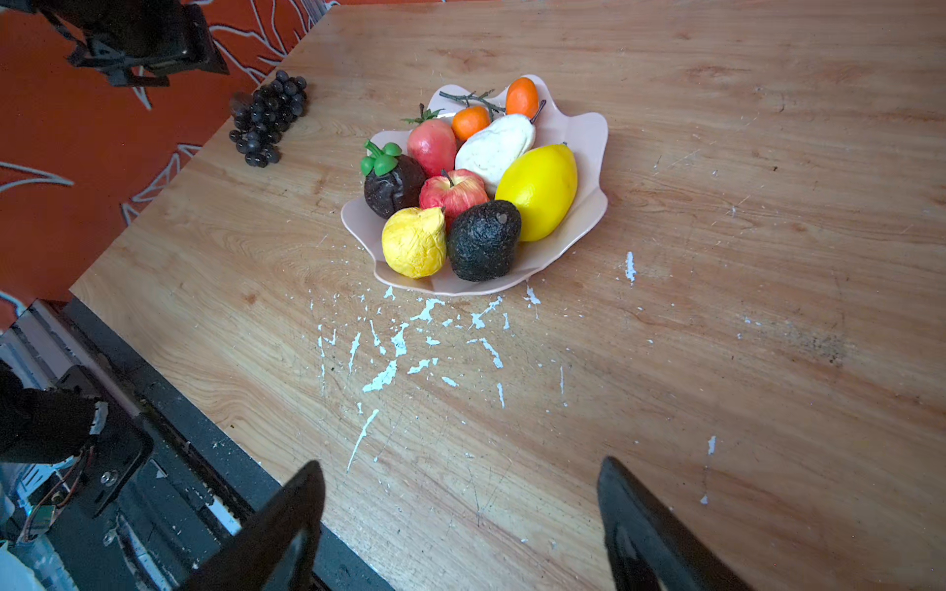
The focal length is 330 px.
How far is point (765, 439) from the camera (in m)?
0.222
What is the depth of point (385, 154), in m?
0.307
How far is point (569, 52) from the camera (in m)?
0.457
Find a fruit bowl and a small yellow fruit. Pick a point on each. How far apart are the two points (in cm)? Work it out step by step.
Fruit bowl: pixel (583, 130), depth ≈ 31.0 cm
Small yellow fruit: pixel (415, 228), depth ≈ 26.0 cm
Offset in the image plane ≈ 17.7 cm
Depth offset = 31.0 − 26.0 = 5.0 cm
Distance = √(offset in the image plane² + depth offset²) = √(17.7² + 5.0²) = 18.4 cm
